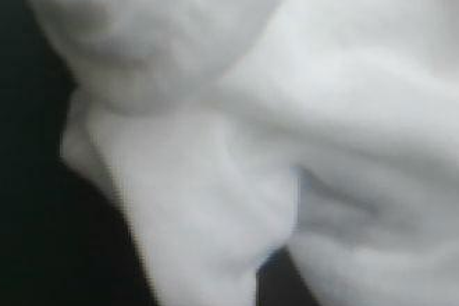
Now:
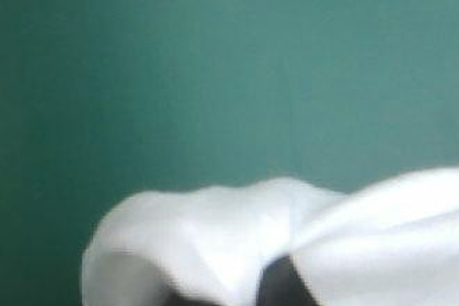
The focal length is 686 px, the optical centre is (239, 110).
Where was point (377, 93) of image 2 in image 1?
out of view
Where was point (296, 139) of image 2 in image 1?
out of view
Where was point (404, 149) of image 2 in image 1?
out of view
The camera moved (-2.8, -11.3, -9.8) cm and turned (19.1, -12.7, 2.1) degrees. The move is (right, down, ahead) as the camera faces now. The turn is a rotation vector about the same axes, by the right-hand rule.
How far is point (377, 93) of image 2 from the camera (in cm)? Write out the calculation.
Match in image 1: out of view, so can't triangulate
Depth by eye ≈ 26.8 cm
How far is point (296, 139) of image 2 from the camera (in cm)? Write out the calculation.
Match in image 1: out of view, so can't triangulate
Depth by eye ≈ 26.3 cm
